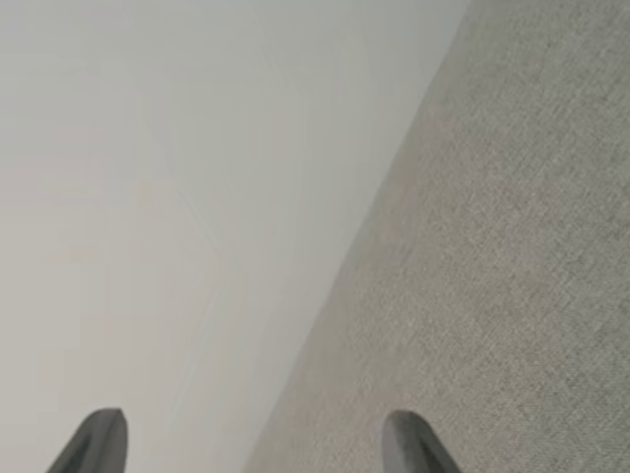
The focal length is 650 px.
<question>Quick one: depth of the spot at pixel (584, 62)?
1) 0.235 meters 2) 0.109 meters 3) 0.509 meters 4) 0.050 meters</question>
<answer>1)</answer>
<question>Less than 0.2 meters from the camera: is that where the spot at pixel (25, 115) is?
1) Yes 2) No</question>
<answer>2)</answer>
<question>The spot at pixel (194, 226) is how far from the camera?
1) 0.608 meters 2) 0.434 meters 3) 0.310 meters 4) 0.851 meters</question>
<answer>1)</answer>
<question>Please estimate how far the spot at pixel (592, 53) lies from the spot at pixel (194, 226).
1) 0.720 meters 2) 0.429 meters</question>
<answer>2)</answer>
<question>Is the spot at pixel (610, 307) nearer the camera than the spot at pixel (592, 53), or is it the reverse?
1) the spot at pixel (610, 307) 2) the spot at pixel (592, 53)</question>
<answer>1)</answer>
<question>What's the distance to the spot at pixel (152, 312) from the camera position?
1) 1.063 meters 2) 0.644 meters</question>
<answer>2)</answer>
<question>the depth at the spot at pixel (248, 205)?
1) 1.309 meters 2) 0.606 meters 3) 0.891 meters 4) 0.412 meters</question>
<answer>2)</answer>
